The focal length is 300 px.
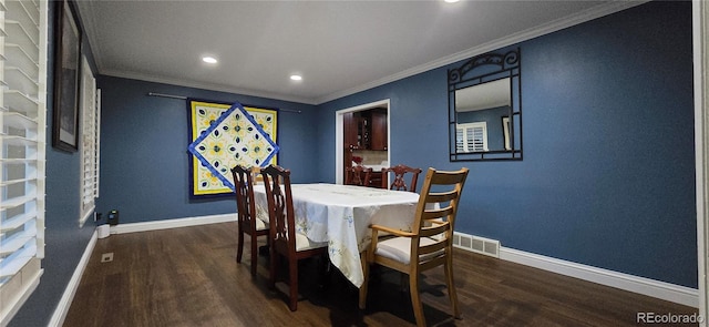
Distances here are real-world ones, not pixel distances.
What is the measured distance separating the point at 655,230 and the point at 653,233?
0.03m

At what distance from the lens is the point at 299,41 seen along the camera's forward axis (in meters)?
3.09

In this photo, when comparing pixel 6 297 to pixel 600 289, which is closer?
pixel 6 297

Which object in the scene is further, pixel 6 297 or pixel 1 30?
pixel 6 297

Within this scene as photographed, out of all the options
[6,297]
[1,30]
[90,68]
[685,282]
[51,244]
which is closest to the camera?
[1,30]

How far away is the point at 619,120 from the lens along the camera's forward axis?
236cm

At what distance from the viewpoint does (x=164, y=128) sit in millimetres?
4438

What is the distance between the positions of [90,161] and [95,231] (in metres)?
1.18

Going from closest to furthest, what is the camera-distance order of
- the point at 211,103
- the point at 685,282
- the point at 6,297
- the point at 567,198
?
the point at 6,297 < the point at 685,282 < the point at 567,198 < the point at 211,103

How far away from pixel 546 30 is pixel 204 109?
4534 millimetres

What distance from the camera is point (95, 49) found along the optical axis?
3.31 m

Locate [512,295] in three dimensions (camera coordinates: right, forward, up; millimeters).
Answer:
(1153, 2203, -963)

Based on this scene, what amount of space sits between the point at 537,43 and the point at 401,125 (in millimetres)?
1807

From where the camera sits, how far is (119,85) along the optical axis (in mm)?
4121

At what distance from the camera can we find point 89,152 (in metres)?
3.04

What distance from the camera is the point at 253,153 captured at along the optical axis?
514 centimetres

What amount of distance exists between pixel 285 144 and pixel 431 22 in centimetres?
362

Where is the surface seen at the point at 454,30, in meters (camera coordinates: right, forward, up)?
(0.95, 2.84, 1.25)

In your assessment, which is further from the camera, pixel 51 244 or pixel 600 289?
pixel 600 289

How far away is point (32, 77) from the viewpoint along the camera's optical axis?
3.41 ft

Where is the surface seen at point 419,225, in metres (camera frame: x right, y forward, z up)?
(0.35, 1.63, -0.34)

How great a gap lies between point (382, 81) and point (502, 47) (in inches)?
68.9

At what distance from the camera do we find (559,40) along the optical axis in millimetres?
2699
